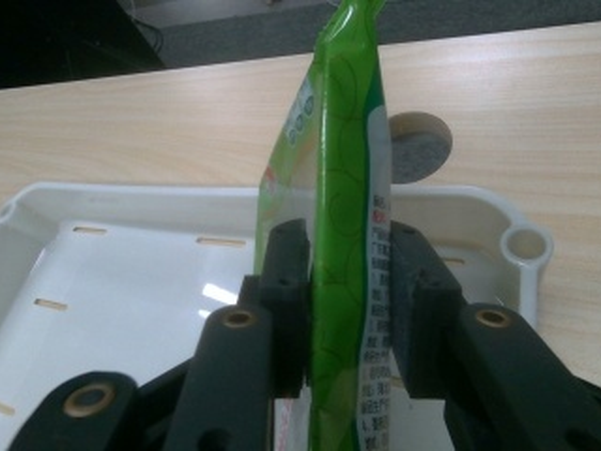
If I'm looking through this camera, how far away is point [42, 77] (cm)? 106.0 cm
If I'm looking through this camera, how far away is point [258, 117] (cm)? 28.0 cm
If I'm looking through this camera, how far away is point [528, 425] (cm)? 4.8 cm
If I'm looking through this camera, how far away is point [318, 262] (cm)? 7.9 cm
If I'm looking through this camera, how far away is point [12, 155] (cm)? 39.1 cm
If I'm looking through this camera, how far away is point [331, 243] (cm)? 7.9 cm
